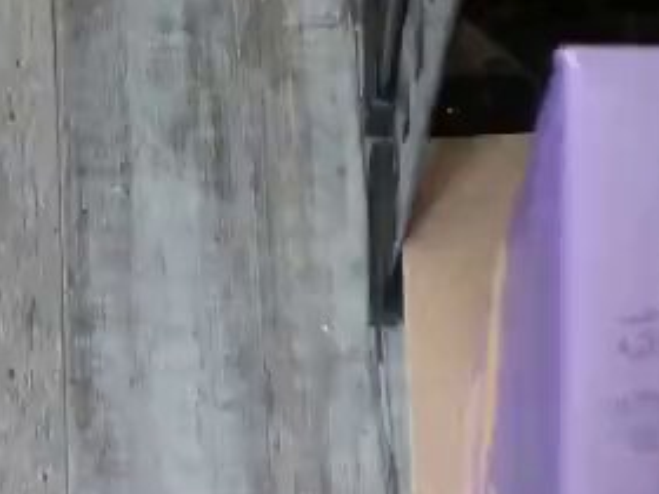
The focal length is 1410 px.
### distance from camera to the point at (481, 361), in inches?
Somewhere near 11.8 inches.

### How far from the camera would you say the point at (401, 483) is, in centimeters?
Approximately 38.6 centimeters.

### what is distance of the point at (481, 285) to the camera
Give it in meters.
0.321 meters, roughly.

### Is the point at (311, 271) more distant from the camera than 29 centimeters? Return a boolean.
True

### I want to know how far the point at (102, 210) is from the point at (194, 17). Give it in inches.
They're about 2.4 inches apart.

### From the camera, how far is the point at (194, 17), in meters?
It's about 0.414 meters away.

